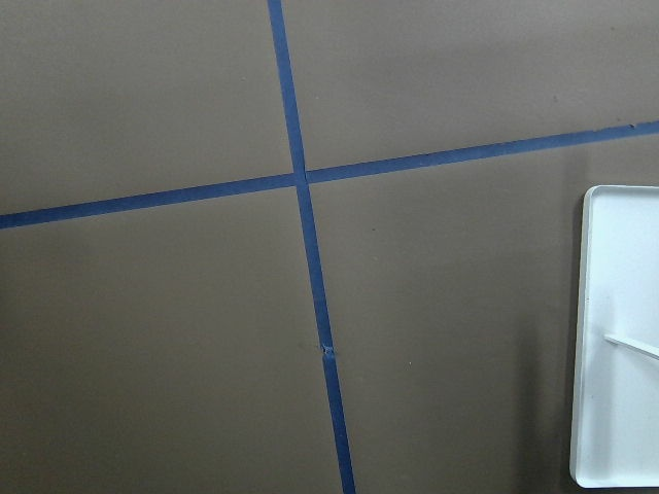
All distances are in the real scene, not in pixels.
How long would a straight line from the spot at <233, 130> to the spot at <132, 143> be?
7.5cm

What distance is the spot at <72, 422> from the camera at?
36.1cm

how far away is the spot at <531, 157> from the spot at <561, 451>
23.6cm

